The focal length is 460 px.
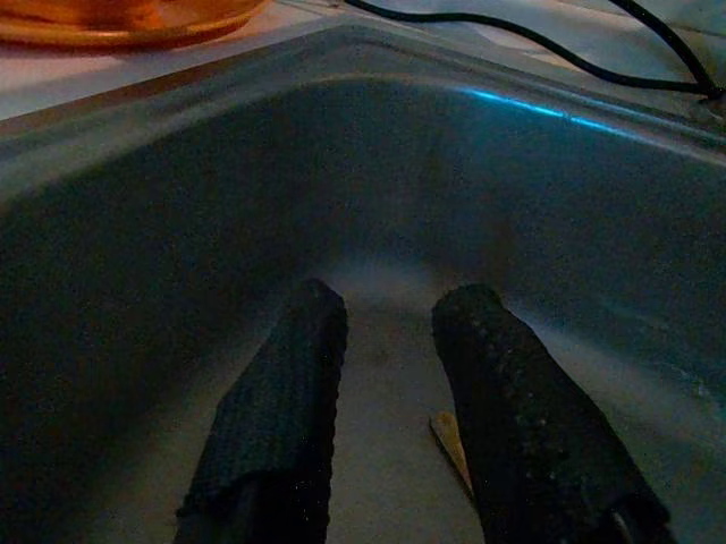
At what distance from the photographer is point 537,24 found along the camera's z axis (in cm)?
30.8

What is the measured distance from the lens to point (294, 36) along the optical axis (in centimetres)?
29.1

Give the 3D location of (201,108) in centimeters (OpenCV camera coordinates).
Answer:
(-7.2, -7.1, 20.3)

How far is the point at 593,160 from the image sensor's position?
26.0cm

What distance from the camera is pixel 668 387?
0.304 m

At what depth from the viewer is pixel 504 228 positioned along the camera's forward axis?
0.299 m

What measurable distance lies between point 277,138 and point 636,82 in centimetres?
23.2

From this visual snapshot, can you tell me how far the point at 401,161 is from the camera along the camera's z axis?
285 mm

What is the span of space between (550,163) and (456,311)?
0.700 ft

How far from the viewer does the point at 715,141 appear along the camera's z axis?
0.803ft

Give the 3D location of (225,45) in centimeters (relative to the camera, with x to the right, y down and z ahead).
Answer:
(-7.9, -12.7, 26.0)

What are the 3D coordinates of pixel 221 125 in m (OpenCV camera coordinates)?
(-0.065, -0.066, 0.210)

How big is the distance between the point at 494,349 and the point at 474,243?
0.804ft

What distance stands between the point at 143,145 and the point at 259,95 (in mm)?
70

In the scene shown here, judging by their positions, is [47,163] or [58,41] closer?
[47,163]

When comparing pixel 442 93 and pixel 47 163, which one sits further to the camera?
pixel 442 93

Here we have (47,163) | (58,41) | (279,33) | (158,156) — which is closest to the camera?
(47,163)

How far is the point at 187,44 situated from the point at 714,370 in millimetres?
374

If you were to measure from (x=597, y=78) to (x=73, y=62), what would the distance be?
0.304m

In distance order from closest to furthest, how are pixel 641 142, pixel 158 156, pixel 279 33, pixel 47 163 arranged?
pixel 47 163
pixel 158 156
pixel 641 142
pixel 279 33

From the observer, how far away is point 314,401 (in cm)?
6.5

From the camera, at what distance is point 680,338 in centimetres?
29.0
